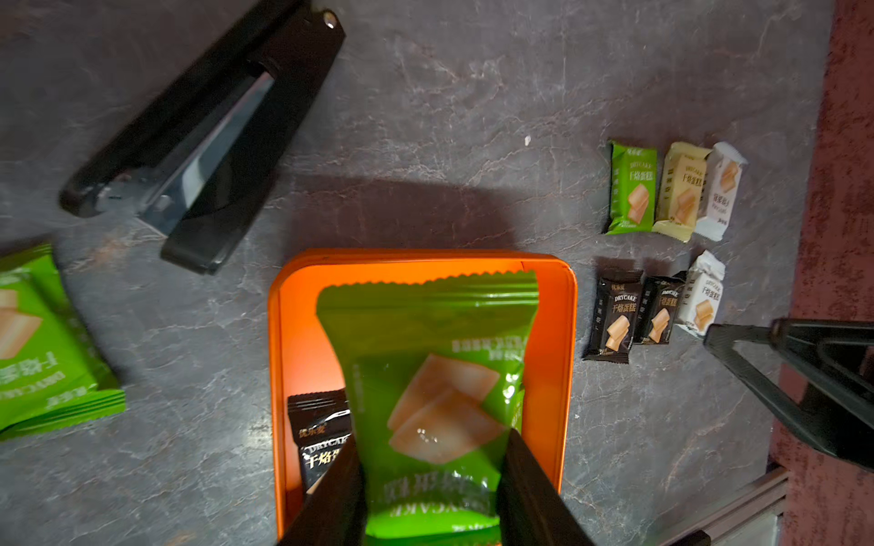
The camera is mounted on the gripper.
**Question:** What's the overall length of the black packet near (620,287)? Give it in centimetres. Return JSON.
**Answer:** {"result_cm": 8.1}

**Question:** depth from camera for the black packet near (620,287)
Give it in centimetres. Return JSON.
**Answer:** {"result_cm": 28.0}

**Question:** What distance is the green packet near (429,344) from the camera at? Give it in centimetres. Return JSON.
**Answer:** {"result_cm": 7.0}

